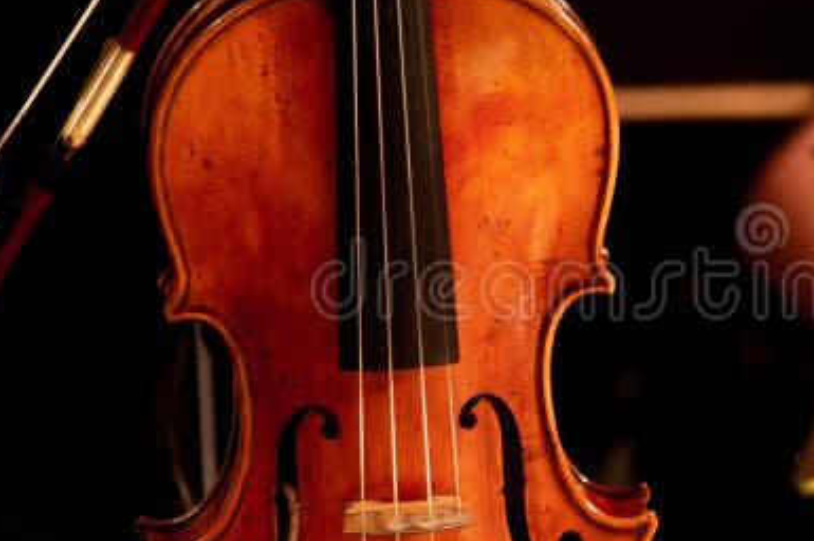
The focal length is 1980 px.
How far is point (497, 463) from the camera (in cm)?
71.1
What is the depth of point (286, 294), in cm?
70.2
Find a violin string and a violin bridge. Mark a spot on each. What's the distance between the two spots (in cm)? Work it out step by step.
Violin string: pixel (419, 292), depth ≈ 69.0 cm
Violin bridge: pixel (404, 516), depth ≈ 69.2 cm
Gap across the image ≈ 7.9 cm
Depth gap = 69.2 − 69.0 = 0.2 cm
Total distance = √(gap across the image² + depth gap²) = √(7.9² + 0.2²) = 7.9 cm
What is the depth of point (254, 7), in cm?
68.3
